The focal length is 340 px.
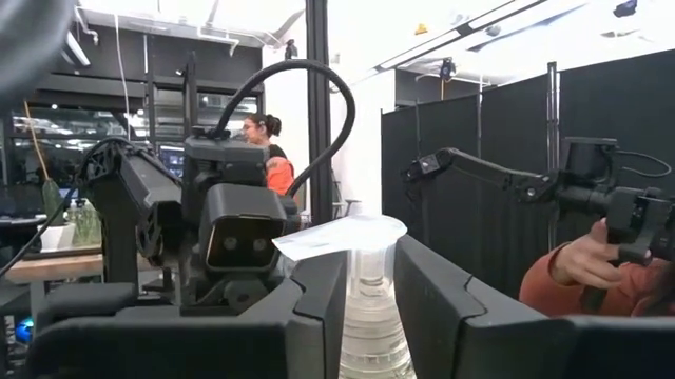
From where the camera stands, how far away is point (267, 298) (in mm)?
65

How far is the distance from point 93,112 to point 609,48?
17.492ft

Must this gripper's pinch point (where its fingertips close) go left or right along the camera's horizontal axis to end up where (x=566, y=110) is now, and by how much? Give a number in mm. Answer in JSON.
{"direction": "right", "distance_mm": 1156}

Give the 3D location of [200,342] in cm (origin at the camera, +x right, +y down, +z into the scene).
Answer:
(-1.5, 1.6, 3.5)

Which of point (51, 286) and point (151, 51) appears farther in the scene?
point (151, 51)

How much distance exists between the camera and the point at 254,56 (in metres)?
4.659

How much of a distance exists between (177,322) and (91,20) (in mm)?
5354

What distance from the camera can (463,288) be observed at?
69mm

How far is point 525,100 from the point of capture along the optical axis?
2.034m

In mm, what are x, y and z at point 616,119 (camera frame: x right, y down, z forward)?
(1288, -342, 1572)

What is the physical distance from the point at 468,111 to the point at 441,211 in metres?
0.755

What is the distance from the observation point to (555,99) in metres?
1.726

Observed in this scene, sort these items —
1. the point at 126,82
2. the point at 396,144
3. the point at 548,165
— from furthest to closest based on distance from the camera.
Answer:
the point at 126,82 > the point at 396,144 > the point at 548,165

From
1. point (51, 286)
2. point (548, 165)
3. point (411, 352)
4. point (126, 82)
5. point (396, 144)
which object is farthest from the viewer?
point (126, 82)

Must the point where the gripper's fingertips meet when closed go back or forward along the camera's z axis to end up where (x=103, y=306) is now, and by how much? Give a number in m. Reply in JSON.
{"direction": "forward", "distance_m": 0.075}

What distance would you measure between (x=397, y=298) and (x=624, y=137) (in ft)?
6.447

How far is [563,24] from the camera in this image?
10.856 feet

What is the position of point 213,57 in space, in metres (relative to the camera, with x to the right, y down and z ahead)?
(-1.662, -1.786, 4.469)

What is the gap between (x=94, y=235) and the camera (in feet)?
5.796

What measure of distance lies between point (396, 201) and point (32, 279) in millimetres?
2401

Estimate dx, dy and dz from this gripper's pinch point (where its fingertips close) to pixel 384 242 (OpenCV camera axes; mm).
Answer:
(3, -5, -11)

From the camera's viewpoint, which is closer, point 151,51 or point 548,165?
point 548,165

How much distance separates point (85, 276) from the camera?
5.026ft

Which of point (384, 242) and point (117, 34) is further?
point (117, 34)

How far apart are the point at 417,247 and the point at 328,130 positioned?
593 millimetres

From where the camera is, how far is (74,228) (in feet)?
5.665

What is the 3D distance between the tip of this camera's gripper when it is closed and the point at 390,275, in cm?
1.1
